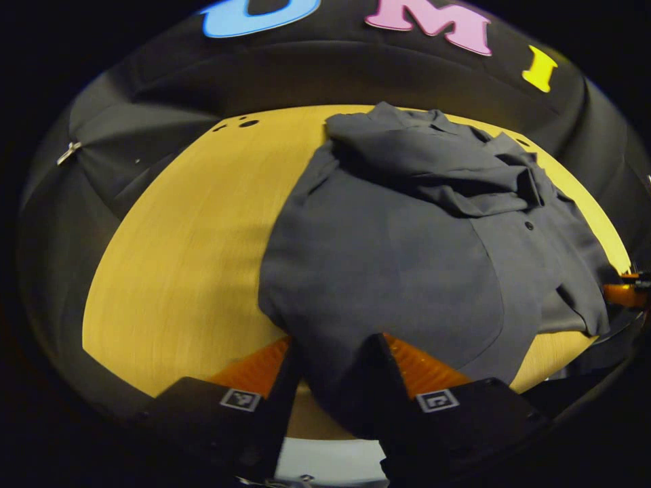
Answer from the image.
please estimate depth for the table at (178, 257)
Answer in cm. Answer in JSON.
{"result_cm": 19.5}
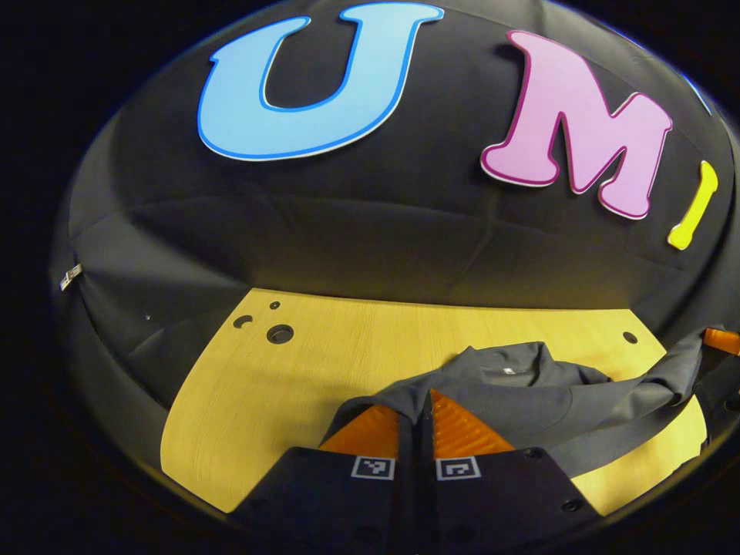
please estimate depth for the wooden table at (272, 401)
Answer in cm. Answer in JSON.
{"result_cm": 31.5}
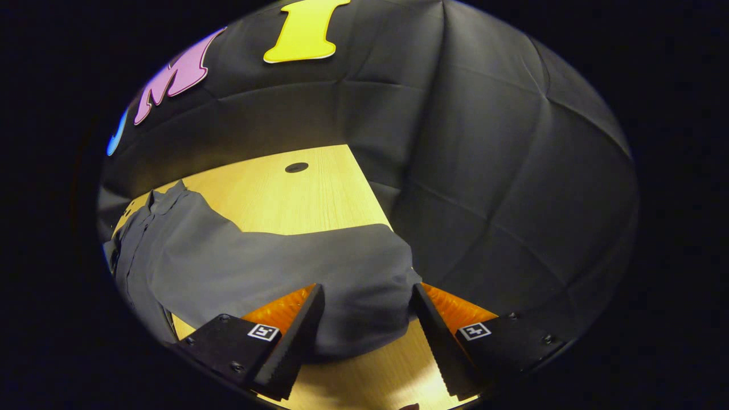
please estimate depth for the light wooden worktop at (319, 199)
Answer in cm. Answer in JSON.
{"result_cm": 28.3}
